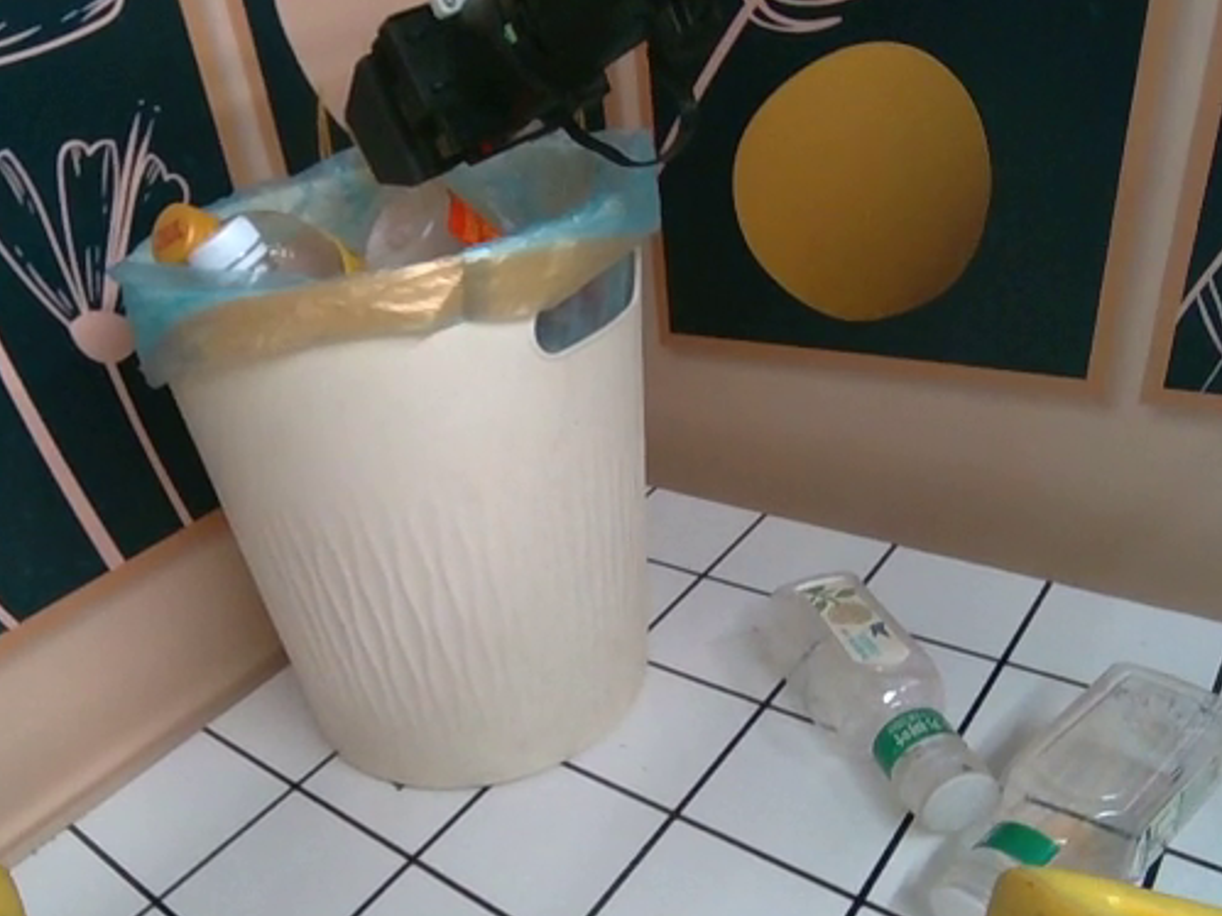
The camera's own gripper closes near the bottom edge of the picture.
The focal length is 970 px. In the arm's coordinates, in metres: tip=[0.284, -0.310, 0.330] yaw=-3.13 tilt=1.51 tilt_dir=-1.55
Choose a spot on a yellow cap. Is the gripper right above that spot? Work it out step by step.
Yellow cap: pixel (184, 226)
Spot straight below the gripper: below the picture
Gap right in the picture ~ -0.137 m
Gap up in the picture ~ 0.376 m
Picture right, in the arm's axes = (cos(yaw), sin(yaw)) = (cos(-3.13), sin(-3.13)) = (-1.000, -0.012)
Picture up, in the arm's axes = (-sin(yaw), cos(yaw)) = (0.012, -1.000)
Move = gap right * picture right + gap up * picture up = -0.137 * (-1.000, -0.012) + 0.376 * (0.012, -1.000) = (0.142, -0.374) m
Target = tip + move = (0.284, -0.310) + (0.142, -0.374) = (0.426, -0.684) m
Distance to move = sqrt(0.142**2 + (-0.374)**2) = 0.400 m
Lined up (within 0.02 m)? 0.400 >= 0.02, so no
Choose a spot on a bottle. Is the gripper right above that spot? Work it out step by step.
Bottle: pixel (1110, 782)
Spot straight below the gripper: below the picture
Gap right in the picture ~ 0.228 m
Gap up in the picture ~ 0.247 m
Picture right, in the arm's axes = (cos(yaw), sin(yaw)) = (cos(-3.13), sin(-3.13)) = (-1.000, -0.012)
Picture up, in the arm's axes = (-sin(yaw), cos(yaw)) = (0.012, -1.000)
Move = gap right * picture right + gap up * picture up = 0.228 * (-1.000, -0.012) + 0.247 * (0.012, -1.000) = (-0.225, -0.250) m
Target = tip + move = (0.284, -0.310) + (-0.225, -0.250) = (0.059, -0.560) m
Distance to move = sqrt((-0.225)**2 + (-0.250)**2) = 0.336 m
Lined up (within 0.02 m)? 0.336 >= 0.02, so no
